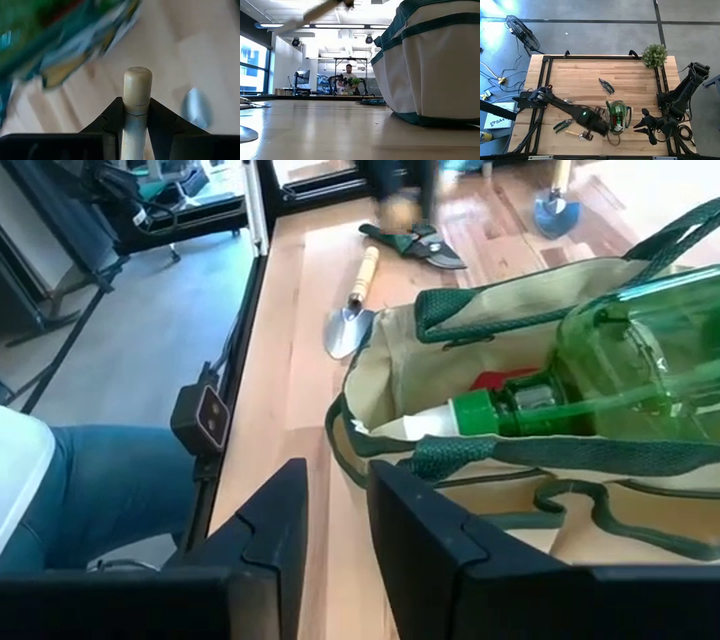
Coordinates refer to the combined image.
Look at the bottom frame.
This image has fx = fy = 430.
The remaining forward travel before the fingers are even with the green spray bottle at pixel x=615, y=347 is 6 centimetres.
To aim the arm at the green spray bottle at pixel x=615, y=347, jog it 11 centimetres to the right and 2 centimetres up.
